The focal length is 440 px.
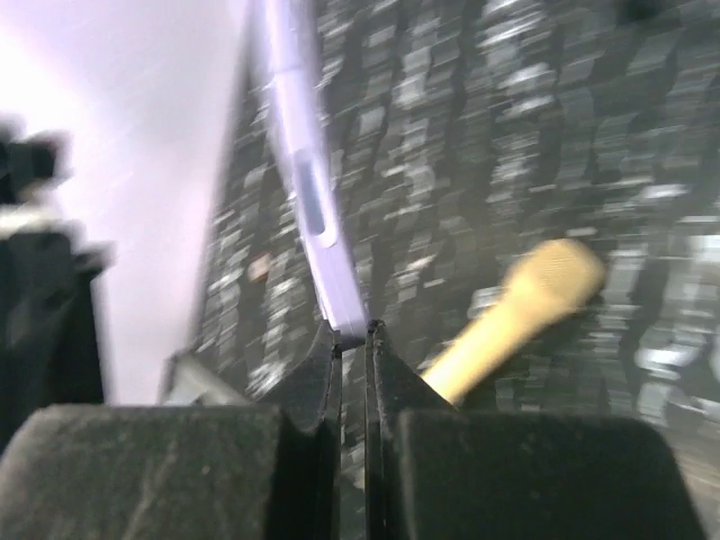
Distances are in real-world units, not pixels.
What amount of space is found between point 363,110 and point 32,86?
486mm

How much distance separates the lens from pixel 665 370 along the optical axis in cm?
27.8

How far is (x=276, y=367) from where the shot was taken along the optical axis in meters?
0.551

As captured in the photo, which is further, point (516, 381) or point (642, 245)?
point (516, 381)

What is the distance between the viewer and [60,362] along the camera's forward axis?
0.199m

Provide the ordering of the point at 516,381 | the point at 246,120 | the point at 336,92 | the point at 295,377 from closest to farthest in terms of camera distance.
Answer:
the point at 295,377 → the point at 516,381 → the point at 336,92 → the point at 246,120

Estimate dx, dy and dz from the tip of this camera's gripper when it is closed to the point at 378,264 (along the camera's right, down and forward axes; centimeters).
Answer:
(2.0, -3.0, 30.6)

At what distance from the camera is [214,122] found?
805 millimetres

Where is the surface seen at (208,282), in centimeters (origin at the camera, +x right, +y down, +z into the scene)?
(-23.9, 1.3, 69.2)

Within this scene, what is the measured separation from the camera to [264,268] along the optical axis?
0.592 m

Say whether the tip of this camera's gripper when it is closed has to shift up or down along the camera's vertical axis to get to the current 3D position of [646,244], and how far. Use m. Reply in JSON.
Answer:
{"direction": "up", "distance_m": 0.040}

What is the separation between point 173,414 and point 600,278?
1.090 feet

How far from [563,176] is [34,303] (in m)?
0.343

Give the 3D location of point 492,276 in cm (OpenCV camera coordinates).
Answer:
(10.9, 0.1, 36.7)

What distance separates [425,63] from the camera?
0.441 metres

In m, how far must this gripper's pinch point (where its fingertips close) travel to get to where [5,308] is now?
0.154

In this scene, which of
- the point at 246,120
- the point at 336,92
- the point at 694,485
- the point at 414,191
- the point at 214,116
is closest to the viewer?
the point at 694,485

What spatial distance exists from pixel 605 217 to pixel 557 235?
3.5cm

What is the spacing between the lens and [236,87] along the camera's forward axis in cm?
70.4

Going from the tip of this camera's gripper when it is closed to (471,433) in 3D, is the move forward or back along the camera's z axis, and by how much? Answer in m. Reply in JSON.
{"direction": "back", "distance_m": 0.116}

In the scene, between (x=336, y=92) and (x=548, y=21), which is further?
(x=336, y=92)

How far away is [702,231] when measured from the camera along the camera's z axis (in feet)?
0.896

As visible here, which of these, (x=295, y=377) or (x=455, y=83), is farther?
(x=455, y=83)

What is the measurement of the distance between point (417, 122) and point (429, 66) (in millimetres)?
56

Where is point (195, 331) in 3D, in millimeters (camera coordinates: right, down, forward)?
(-266, 91, 707)

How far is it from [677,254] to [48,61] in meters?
0.789

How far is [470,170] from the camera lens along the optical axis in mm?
393
